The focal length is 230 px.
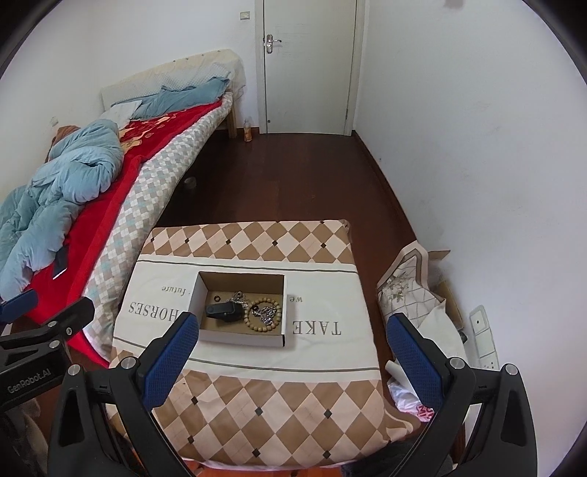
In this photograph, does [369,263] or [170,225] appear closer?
[369,263]

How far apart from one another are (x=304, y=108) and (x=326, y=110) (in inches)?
8.45

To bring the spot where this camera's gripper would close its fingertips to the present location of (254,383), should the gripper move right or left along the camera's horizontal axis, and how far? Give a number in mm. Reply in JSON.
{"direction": "left", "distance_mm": 69}

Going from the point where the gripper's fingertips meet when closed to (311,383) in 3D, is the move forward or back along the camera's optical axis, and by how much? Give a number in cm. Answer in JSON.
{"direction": "forward", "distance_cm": 22.5}

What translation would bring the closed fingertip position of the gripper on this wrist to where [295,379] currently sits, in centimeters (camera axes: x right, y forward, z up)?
(0.6, 23.0, -19.7)

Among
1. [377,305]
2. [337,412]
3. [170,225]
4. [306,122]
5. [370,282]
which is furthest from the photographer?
[306,122]

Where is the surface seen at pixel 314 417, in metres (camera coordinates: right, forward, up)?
(0.040, 0.313, -0.291)

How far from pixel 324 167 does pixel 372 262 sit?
0.91 metres

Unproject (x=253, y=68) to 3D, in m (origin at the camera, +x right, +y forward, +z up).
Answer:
(-0.340, 1.521, 1.618)

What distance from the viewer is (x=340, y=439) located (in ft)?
0.93

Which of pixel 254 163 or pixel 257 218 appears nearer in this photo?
pixel 257 218

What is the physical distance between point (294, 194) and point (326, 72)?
4.226 feet

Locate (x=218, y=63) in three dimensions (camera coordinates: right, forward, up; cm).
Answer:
(-63.0, 137.4, 160.1)

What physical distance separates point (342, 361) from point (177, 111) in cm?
186.9

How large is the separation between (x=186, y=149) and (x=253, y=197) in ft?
1.80

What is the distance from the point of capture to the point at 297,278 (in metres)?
0.50

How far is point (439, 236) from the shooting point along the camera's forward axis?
874 millimetres

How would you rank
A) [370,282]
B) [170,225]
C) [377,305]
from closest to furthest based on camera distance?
1. [377,305]
2. [370,282]
3. [170,225]

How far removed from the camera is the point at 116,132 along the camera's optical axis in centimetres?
92.7

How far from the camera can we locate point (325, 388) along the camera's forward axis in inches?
13.72

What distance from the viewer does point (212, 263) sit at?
518mm

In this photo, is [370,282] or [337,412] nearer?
[337,412]

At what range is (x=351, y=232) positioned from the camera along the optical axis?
1222mm

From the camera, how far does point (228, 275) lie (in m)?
0.43

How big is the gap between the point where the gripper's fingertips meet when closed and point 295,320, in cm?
32.4

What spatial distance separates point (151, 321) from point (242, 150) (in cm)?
176.2

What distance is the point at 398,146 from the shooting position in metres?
1.21
